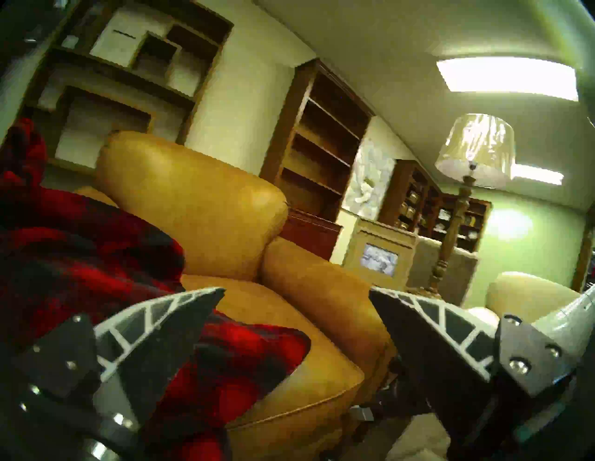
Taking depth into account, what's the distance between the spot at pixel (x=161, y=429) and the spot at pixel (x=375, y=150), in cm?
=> The distance is about 333.8 centimetres.
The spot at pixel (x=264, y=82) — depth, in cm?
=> Estimated at 189.6 centimetres.
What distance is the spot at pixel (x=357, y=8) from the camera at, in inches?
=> Its depth is about 56.7 inches.
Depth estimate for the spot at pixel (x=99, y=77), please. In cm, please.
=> Depth: 118.5 centimetres.
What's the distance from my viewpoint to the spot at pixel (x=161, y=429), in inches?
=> The spot at pixel (x=161, y=429) sits about 7.5 inches away.
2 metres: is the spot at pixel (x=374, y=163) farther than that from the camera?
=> yes
